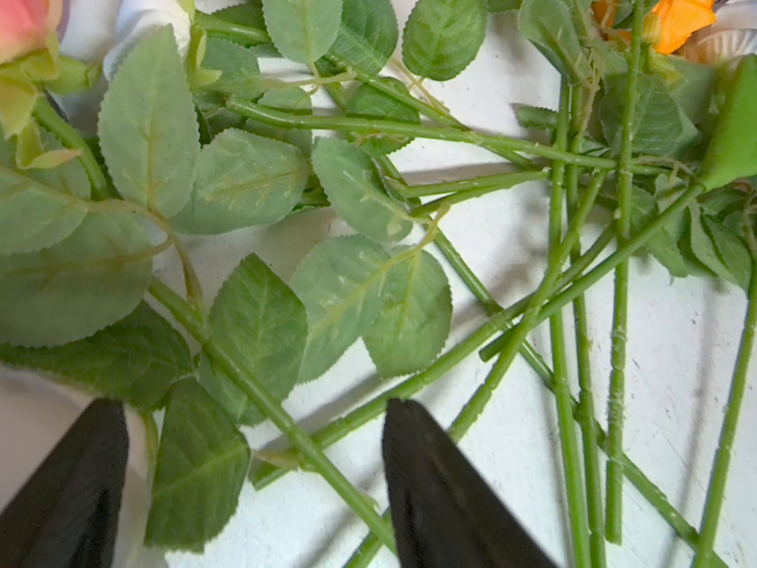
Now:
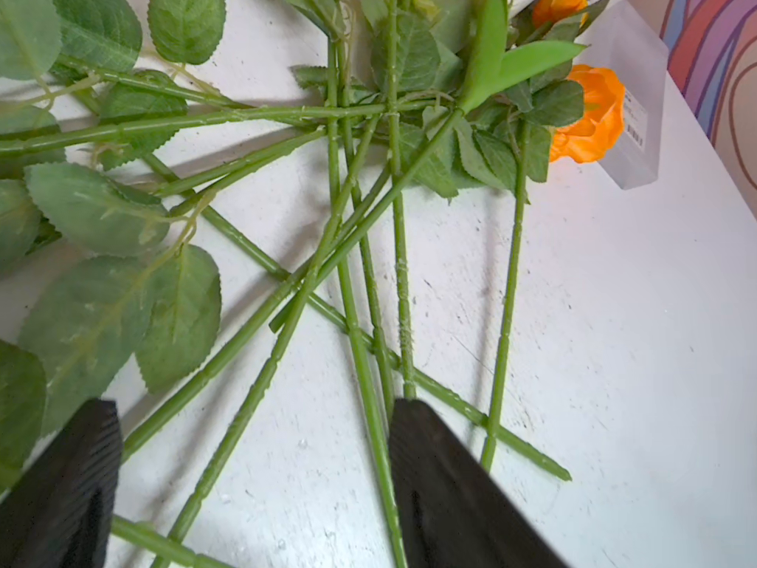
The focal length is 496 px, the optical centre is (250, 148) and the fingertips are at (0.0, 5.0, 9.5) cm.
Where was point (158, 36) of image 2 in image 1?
[409, 47]
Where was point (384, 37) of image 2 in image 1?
[619, 92]
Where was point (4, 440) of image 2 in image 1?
[270, 375]
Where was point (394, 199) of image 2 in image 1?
[618, 264]
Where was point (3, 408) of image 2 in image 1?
[270, 345]
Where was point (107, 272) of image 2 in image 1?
[357, 252]
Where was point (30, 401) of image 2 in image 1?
[292, 348]
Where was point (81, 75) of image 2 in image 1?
[339, 69]
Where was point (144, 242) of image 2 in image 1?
[391, 234]
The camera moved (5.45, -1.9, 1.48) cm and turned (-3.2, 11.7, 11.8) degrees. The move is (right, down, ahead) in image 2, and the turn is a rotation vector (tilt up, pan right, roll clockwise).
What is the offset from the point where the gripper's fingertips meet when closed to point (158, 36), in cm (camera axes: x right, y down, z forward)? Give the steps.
In image 1: (409, 47)
Lens distortion: small
With the camera's turn undone = (409, 47) rotated by (3.2, -11.7, -11.8) degrees = (279, 3)
Parallax in x = 279 - 158 = 121 px
Pixels from centre = 279 - 250 = 29 px
Depth = (focal length × move right - pixels from centre × move ahead) / parallax = (496 × 5.45 - 29 × 1.48) / 121 = (2703.2 - 42.92) / 121 = 2660.28 / 121 = 22.0 cm
Right of the camera ≈ -4.0 cm
Down from the camera ≈ -4.6 cm
From the fingertips = (right, down, depth) - fingertips = (-4.0, -4.6, 22.0) - (0.0, 5.0, 9.5) = (-4.0, -9.6, 12.5) cm
Between the fingers? no
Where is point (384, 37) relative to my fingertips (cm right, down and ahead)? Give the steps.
In image 1: (619, 92)
Lens distortion: small
With the camera's turn undone = (619, 92) rotated by (3.2, -11.7, -11.8) degrees = (465, 15)
Parallax in x = 465 - 384 = 81 px
Pixels from centre = 465 - 250 = 215 px
Depth = (focal length × move right - pixels from centre × move ahead) / parallax = (496 × 5.45 - 215 × 1.48) / 81 = (2703.2 - 318.2) / 81 = 2385 / 81 = 29.4 cm
Right of the camera ≈ 8.0 cm
Down from the camera ≈ -6.1 cm
From the fingertips = (right, down, depth) - fingertips = (8.0, -6.1, 29.4) - (0.0, 5.0, 9.5) = (8.0, -11.1, 19.9) cm
Between the fingers? no
